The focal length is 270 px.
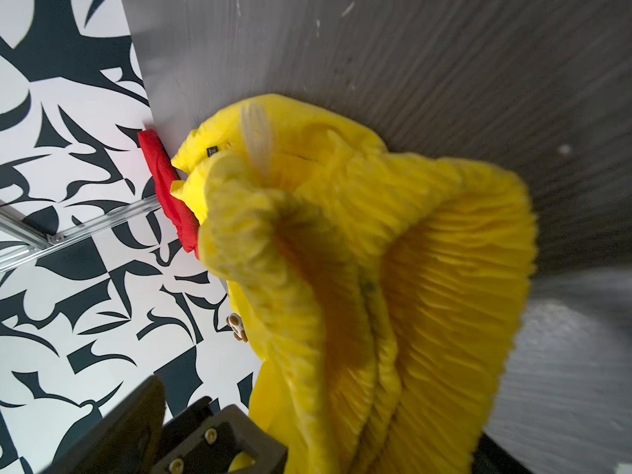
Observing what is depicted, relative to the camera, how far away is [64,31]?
0.37 meters

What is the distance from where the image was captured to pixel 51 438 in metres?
0.61

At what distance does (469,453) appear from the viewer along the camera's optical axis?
0.219 feet

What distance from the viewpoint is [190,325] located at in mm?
814

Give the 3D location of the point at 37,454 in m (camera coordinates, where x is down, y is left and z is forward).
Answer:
(0.523, 0.714, 0.595)

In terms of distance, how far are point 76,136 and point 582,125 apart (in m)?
0.75

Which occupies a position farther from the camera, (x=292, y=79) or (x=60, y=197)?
(x=60, y=197)

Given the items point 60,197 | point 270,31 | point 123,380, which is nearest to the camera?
point 270,31

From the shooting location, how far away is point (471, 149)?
3.45 inches

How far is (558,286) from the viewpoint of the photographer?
86 millimetres

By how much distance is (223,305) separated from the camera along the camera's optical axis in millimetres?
868

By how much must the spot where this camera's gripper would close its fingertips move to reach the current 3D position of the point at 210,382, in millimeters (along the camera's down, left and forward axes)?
(372, 318, 694)

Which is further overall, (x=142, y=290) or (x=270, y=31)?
(x=142, y=290)

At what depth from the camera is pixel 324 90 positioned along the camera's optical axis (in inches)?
4.91

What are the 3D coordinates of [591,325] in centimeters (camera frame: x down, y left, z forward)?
(2.3, -7.6, 8.4)

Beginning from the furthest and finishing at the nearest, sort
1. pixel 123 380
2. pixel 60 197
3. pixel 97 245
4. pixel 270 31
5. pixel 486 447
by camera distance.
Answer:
1. pixel 97 245
2. pixel 123 380
3. pixel 60 197
4. pixel 270 31
5. pixel 486 447

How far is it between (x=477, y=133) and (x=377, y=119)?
0.04 meters

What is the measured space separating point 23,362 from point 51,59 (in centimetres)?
74.2

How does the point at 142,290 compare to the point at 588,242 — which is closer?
the point at 588,242

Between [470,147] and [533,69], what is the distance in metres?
0.02

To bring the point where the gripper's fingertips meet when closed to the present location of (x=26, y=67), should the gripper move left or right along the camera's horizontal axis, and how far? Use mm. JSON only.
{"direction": "left", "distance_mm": 444}

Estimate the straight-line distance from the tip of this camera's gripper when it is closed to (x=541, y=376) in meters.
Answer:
0.09

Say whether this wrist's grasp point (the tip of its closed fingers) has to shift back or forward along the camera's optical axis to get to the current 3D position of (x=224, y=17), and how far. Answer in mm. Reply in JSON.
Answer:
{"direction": "forward", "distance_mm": 72}

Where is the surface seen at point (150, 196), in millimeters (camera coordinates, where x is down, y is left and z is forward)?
(-129, 564, 846)

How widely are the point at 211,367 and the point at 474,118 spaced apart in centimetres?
91.1

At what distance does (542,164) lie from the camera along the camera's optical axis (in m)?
0.08

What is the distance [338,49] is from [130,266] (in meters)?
0.94
